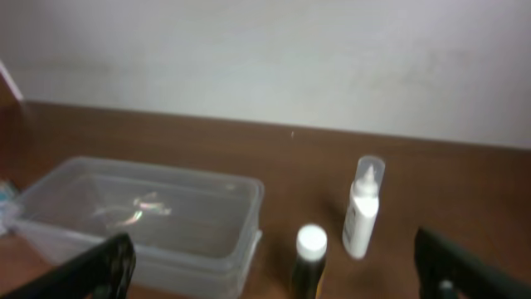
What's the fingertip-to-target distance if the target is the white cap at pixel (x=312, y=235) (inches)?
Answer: 7.4 inches
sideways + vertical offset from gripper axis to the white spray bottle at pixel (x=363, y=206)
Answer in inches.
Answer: 4.7 inches to the right and 5.0 inches down
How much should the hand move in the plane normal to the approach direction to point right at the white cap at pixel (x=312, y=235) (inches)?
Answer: 1.9 inches to the right and 4.7 inches down
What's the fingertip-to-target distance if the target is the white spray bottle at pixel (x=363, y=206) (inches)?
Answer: 10.3 inches
